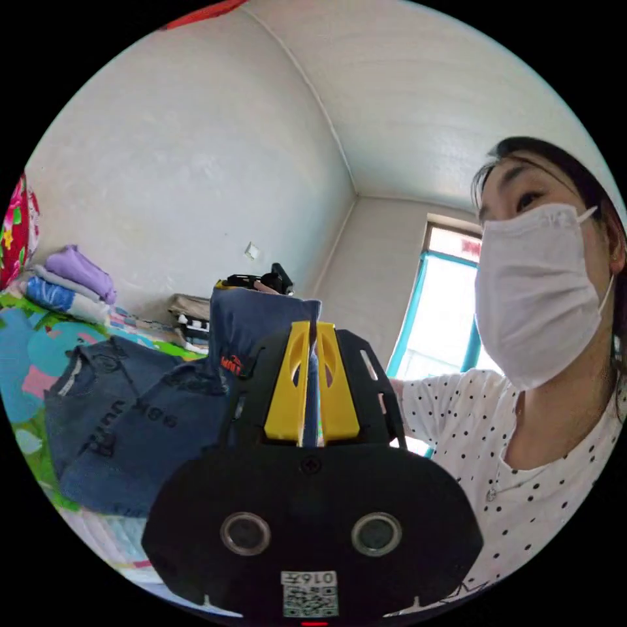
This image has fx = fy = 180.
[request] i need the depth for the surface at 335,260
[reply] 2.23 m.
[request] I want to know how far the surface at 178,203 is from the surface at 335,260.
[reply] 1.81 m.
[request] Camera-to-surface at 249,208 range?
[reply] 1.16 m.
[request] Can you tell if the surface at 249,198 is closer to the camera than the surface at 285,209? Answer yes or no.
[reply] Yes.
